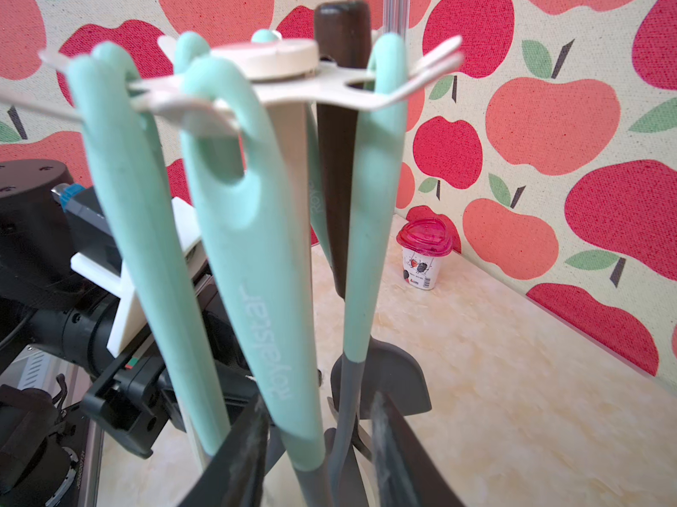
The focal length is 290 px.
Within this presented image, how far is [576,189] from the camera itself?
1.539 ft

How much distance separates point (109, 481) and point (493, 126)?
2.540 feet

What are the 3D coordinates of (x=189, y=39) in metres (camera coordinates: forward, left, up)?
(0.078, 0.043, 0.058)

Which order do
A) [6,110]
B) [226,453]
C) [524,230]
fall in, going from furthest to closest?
[524,230] > [6,110] > [226,453]

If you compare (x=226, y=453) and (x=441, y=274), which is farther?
(x=441, y=274)

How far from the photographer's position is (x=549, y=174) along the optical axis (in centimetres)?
49.1

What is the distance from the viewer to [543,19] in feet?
1.42

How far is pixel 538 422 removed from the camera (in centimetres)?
39.8

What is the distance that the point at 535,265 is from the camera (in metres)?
0.56

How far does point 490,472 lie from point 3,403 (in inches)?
21.20

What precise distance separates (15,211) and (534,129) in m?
0.62

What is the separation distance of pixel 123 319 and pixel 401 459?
0.13m

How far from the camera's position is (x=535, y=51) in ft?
1.49

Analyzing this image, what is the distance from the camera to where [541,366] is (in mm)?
456

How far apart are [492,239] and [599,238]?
0.561 feet

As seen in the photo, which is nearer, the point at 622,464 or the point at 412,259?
the point at 622,464

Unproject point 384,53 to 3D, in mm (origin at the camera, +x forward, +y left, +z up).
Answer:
(67, -10, 44)

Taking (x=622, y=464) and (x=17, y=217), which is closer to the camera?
(x=17, y=217)

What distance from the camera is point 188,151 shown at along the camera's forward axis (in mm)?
52

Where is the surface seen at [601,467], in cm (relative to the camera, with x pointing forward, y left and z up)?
(36.1, -29.8, -22.8)

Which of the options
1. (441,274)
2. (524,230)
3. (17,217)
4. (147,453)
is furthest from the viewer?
(441,274)

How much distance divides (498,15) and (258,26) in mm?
404

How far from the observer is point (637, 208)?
1.377 feet
